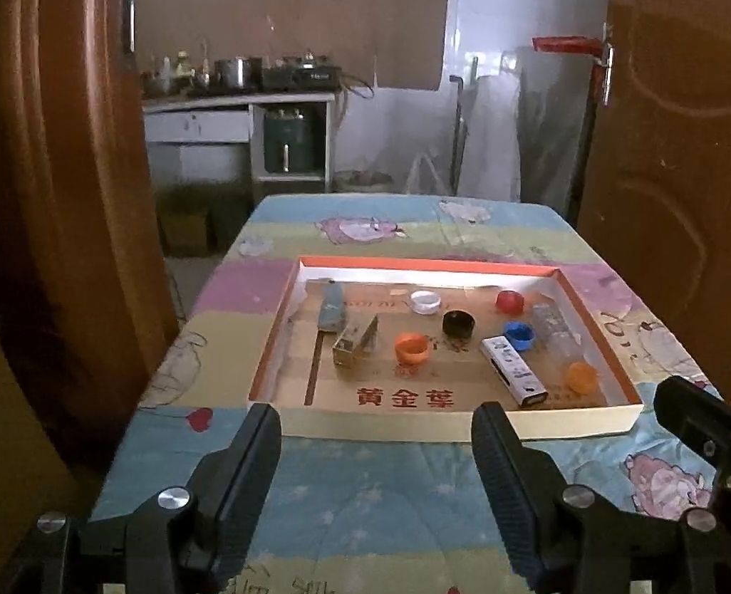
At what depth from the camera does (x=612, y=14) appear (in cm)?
88.3

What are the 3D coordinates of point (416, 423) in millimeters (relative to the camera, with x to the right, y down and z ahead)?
(35, 87, 290)

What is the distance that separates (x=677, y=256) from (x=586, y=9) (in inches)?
74.94

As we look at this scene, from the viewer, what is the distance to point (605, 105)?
40.07 inches

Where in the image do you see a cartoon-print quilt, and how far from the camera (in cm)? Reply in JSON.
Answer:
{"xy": [385, 520], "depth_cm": 24.6}

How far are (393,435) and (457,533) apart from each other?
0.086 meters

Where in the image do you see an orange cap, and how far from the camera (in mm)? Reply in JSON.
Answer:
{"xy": [411, 350], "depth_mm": 383}

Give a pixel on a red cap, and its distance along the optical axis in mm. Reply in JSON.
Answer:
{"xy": [509, 301], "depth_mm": 444}

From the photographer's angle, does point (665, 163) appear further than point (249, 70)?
No

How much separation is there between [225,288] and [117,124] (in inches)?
9.34

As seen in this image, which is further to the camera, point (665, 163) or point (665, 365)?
point (665, 163)

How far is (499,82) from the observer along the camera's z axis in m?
1.379

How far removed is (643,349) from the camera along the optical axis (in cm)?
39.5

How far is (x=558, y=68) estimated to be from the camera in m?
1.522

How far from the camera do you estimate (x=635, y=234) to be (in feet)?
2.966

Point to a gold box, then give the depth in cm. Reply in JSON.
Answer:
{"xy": [356, 344], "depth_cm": 36.7}

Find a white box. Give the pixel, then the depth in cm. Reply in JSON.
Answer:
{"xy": [514, 367], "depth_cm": 35.0}

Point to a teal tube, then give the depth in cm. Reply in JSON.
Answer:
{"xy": [331, 308], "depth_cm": 41.6}

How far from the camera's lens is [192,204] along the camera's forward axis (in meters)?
2.007

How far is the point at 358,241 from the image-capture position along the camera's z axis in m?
0.602

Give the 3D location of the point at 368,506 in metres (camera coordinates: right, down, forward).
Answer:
(0.001, 0.132, 0.255)

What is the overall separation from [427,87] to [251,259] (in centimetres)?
188.5

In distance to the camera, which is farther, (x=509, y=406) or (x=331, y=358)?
(x=331, y=358)
